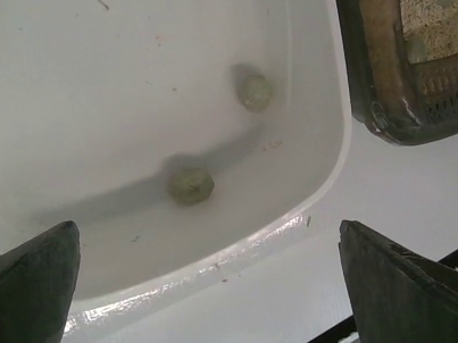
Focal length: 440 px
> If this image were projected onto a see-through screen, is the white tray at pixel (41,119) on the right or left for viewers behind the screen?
right
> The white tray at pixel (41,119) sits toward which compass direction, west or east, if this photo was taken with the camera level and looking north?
west
